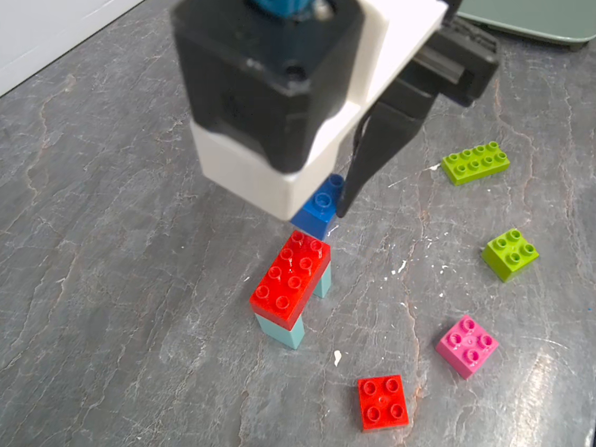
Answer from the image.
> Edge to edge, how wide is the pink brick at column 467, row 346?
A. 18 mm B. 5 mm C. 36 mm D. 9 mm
C. 36 mm
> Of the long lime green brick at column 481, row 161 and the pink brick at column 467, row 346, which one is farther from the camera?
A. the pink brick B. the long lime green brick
B. the long lime green brick
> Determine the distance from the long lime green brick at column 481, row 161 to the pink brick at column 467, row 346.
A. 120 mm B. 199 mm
B. 199 mm
